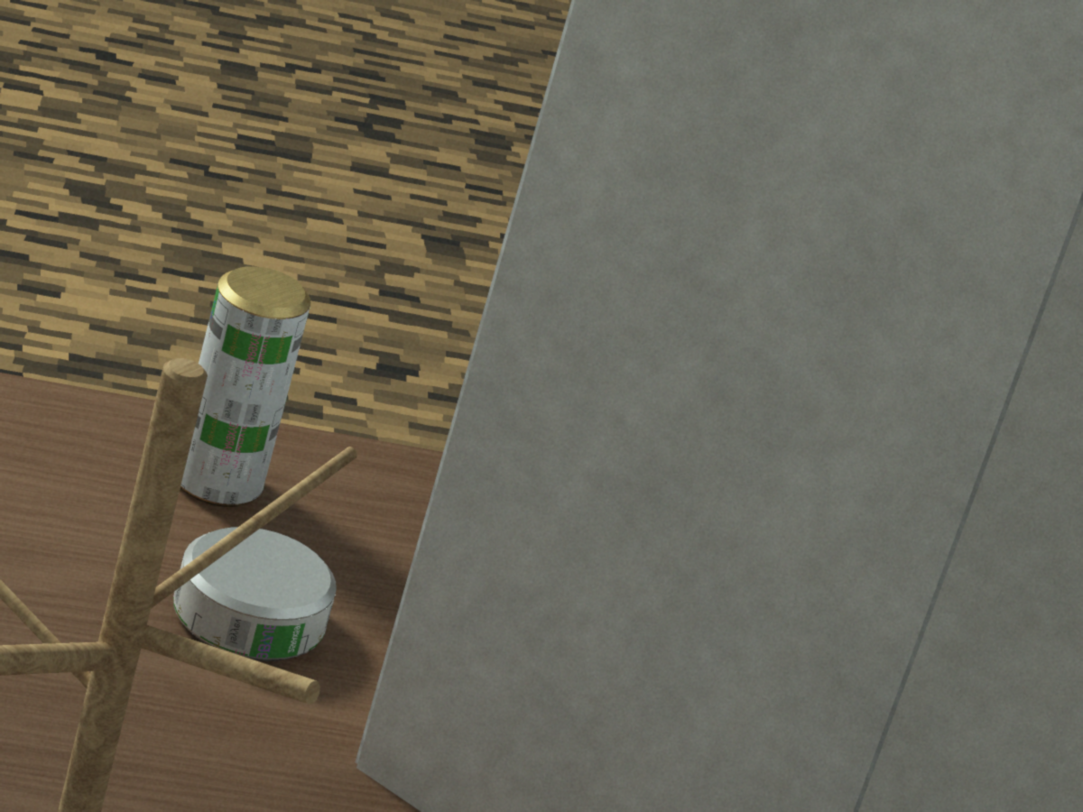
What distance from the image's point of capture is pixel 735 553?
1.723 metres

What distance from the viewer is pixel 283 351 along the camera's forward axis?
2042 millimetres

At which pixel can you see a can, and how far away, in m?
(257,596), 1.956 m

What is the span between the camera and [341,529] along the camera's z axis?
2.103m

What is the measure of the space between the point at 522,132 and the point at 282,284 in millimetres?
2589

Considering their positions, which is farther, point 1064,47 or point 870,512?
point 870,512

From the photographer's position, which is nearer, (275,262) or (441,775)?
(441,775)

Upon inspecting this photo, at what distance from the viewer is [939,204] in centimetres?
160.6

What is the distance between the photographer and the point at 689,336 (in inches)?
67.11

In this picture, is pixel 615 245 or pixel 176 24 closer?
pixel 615 245

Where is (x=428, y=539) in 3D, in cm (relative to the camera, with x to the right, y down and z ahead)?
(-5.7, 6.7, 183.4)

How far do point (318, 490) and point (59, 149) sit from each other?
7.213ft

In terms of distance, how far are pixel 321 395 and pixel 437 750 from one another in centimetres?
207.3

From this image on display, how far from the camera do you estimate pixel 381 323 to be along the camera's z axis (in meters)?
4.098

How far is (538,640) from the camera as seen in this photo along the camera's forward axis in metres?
1.810

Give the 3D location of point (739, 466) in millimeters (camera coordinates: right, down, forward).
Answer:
(93, 29, 1708)

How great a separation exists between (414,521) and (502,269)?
0.399 meters

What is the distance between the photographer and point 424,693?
186.4 cm
